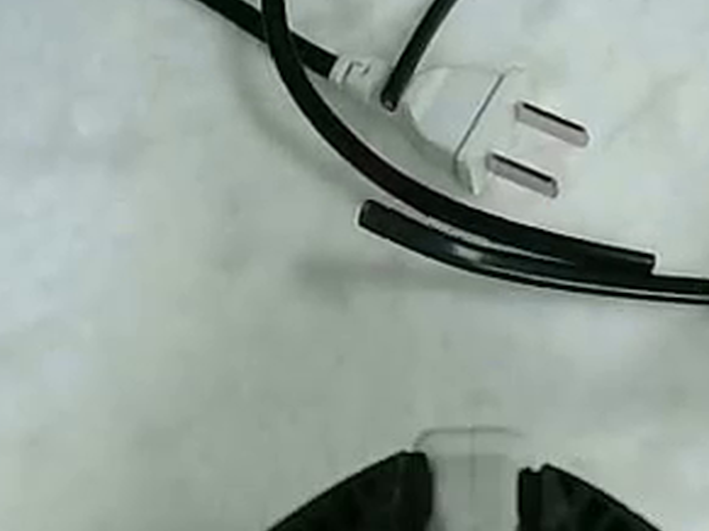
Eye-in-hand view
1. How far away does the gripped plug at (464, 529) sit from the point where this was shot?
0.122m
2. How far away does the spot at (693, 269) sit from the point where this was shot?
0.206m
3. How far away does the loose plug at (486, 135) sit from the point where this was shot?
0.222m
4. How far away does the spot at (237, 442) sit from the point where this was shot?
0.205m
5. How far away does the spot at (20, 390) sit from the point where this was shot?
0.217m
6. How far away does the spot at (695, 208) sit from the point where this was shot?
0.212m
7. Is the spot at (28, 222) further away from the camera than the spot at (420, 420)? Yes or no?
Yes
